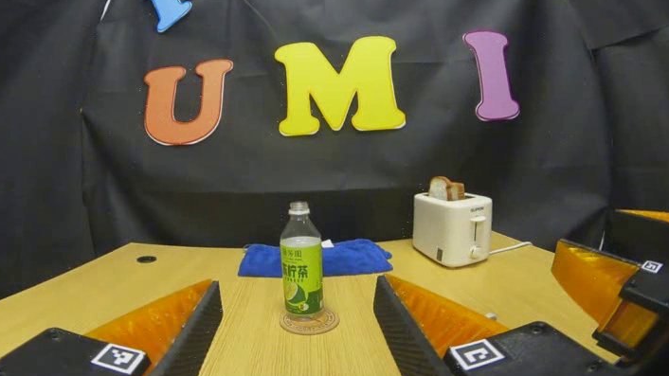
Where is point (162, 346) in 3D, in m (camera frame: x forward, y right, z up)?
(0.081, -0.058, -0.067)

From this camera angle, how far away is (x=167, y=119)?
0.771 m

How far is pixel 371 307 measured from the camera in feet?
1.497

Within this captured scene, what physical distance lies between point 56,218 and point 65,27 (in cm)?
76.1

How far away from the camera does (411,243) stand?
30.71 inches

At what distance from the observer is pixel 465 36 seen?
74.5cm

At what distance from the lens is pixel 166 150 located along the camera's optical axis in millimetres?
771

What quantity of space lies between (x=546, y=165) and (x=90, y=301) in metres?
1.170

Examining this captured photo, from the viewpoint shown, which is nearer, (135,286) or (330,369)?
(330,369)

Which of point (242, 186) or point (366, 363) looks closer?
point (366, 363)

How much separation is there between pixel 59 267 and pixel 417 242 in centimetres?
104.9

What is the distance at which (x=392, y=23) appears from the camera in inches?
29.61

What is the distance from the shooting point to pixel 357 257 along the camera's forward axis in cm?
67.1

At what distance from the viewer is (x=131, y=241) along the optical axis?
0.799m

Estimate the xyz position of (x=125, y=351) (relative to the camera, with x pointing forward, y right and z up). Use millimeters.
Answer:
(63, -60, -60)

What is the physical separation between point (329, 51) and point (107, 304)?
2.781 feet

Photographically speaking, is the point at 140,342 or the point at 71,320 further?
the point at 71,320

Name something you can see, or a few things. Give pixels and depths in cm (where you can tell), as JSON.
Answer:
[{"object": "round coaster", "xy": [309, 322], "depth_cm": 40.6}, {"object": "clear water bottle", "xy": [301, 257]}, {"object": "blue cloth", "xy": [352, 257], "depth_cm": 67.0}, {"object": "white toaster", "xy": [451, 227], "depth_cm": 58.1}]
